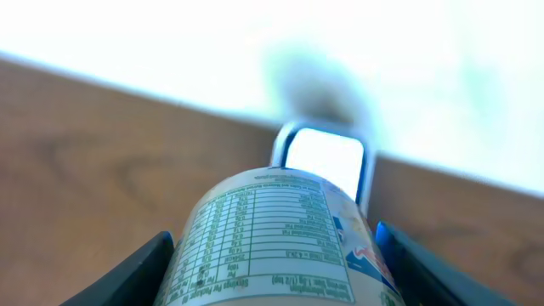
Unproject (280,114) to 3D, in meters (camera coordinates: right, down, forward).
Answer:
(0.013, -0.045, 0.331)

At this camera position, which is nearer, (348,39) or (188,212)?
(348,39)

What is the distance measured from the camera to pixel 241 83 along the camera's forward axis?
0.981ft

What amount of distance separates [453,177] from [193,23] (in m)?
0.353

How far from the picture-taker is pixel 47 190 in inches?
11.00

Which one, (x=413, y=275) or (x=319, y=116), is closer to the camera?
(x=413, y=275)

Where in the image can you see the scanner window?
(325, 157)

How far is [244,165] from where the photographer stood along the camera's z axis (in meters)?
0.318

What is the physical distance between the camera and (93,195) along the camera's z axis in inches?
11.13

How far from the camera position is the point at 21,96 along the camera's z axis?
323 mm

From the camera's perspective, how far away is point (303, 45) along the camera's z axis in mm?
239

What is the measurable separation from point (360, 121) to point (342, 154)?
8.6 cm

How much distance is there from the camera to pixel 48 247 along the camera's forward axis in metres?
0.257

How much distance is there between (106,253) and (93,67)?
223 millimetres

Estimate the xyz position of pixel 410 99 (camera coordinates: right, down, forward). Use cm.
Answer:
(13.5, -5.0, 26.2)

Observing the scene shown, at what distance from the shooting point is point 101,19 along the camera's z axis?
27.6cm

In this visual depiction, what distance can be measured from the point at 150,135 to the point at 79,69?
13.3cm

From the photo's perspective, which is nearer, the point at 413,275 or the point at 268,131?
the point at 413,275

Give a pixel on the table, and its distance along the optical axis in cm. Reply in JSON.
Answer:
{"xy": [103, 171], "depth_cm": 29.5}

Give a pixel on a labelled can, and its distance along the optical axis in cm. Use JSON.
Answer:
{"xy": [280, 229], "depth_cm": 6.8}
